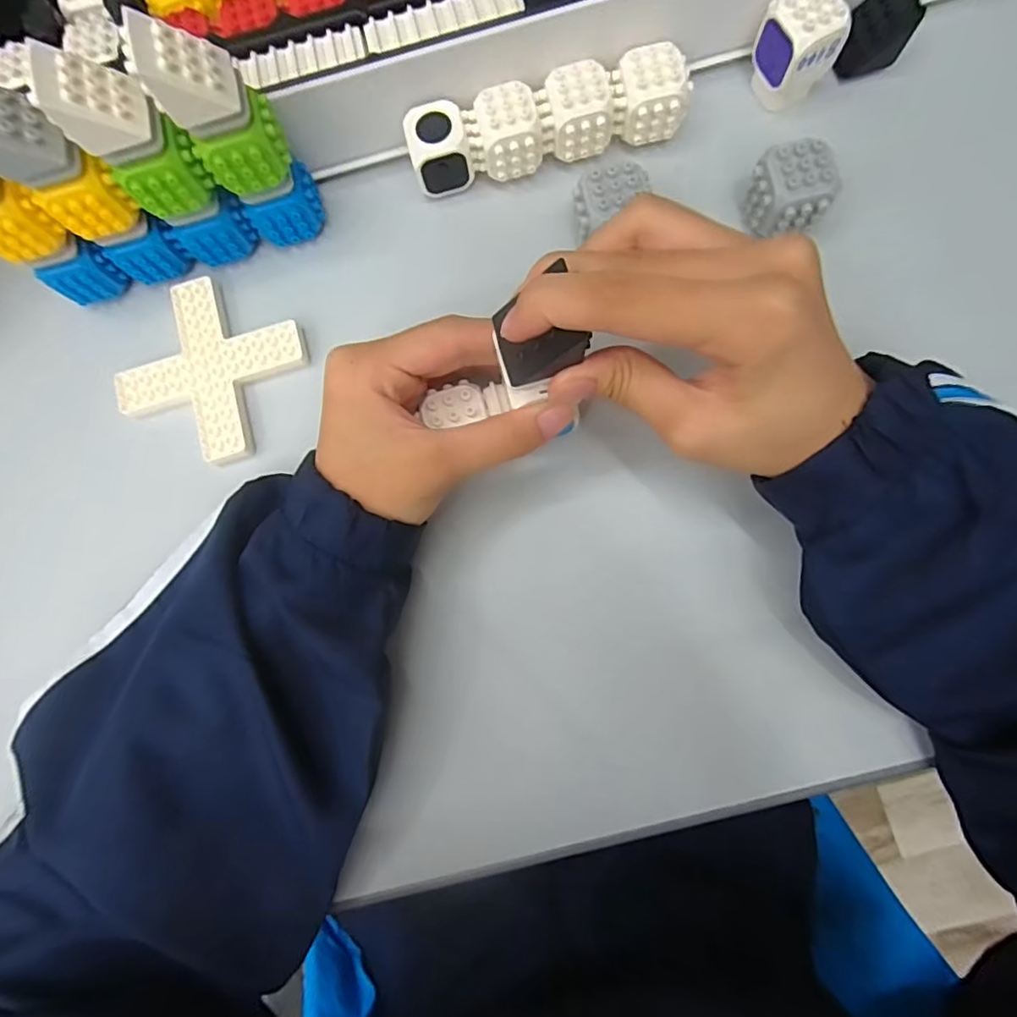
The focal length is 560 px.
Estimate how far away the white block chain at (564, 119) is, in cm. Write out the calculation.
Edge pixels: (410, 157), (692, 82)
True span ≈ 15.1 cm
Span in the image = sqrt((692 - 410)^2 + (157 - 82)^2) = 292 px
Depth = focal length * true span / span in the image = 560 * 15.1 / 292 = 29.0 cm
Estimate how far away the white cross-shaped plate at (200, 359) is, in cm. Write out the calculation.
Edge pixels: (292, 319), (206, 461)
True span ≈ 8.9 cm
Span in the image = sqrt((292 - 206)^2 + (461 - 319)^2) = 166 px
Depth = focal length * true span / span in the image = 560 * 8.9 / 166 = 30.0 cm
